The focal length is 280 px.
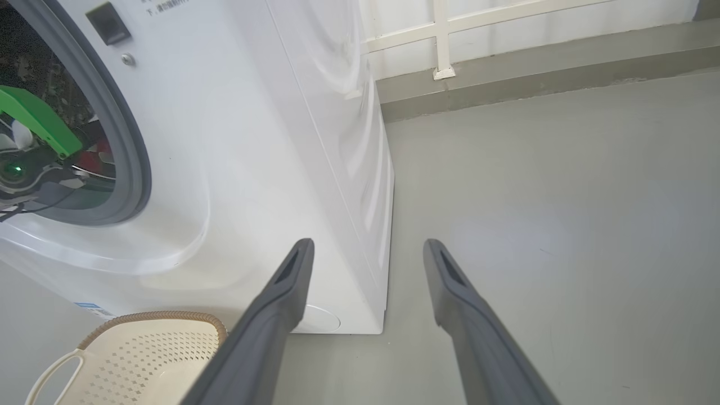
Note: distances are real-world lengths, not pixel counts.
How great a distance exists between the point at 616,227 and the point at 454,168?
341mm

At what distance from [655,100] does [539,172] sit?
427 millimetres

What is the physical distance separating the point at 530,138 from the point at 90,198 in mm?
875

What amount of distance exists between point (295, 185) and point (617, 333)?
0.46 metres

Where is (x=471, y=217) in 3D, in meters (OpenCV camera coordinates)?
(0.234, 0.037, 0.577)

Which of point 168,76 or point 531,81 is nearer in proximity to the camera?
point 168,76

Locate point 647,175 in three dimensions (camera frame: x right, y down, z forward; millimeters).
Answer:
(573, -48, 523)

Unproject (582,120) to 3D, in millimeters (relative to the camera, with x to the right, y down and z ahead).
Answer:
(582, -209, 702)

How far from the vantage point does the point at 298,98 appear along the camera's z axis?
0.21m

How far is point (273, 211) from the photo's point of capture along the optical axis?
249 millimetres

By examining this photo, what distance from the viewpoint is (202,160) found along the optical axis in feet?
0.73

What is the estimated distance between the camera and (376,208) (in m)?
0.47

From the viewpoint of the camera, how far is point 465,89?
844mm

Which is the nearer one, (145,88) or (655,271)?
(145,88)

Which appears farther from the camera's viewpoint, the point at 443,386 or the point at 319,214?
the point at 443,386

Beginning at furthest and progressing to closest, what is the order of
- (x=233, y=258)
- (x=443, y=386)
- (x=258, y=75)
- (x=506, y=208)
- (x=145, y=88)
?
(x=506, y=208) > (x=443, y=386) > (x=233, y=258) > (x=145, y=88) > (x=258, y=75)

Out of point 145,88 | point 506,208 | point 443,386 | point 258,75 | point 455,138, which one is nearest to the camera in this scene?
point 258,75

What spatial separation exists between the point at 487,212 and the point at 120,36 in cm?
60.5

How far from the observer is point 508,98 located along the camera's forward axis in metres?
0.84

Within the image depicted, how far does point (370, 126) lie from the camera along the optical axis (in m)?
0.48

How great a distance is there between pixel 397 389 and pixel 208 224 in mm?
331

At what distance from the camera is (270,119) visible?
18.6 centimetres

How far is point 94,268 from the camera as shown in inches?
15.00
